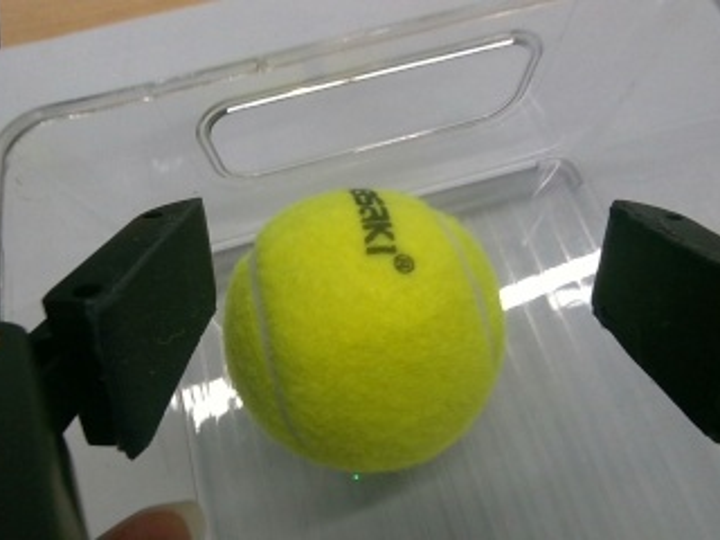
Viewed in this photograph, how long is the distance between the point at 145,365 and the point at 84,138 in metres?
0.06

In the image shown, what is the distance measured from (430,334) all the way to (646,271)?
0.132 feet

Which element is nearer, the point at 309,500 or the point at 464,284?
the point at 464,284

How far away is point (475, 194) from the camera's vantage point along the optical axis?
0.566 ft

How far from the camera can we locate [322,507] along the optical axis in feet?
0.45

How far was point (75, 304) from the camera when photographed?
66 millimetres

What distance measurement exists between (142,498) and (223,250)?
0.08 meters

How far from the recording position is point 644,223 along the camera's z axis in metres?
0.09

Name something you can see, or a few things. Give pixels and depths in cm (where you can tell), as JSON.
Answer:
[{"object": "clear tray", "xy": [100, 124]}, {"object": "tennis ball", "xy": [365, 329], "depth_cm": 8.8}]

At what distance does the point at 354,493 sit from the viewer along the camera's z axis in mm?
139

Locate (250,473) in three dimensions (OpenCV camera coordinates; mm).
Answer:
(-31, 59, 141)

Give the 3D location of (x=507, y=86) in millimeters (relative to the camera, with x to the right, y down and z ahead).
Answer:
(58, -72, 190)

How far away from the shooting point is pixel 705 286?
0.07 m

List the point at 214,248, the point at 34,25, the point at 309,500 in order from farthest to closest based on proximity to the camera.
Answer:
the point at 34,25, the point at 214,248, the point at 309,500

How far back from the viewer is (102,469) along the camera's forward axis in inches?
5.49

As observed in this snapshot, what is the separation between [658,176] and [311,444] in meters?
0.16

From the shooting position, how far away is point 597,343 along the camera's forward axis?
0.501ft

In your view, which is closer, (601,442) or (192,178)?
(601,442)
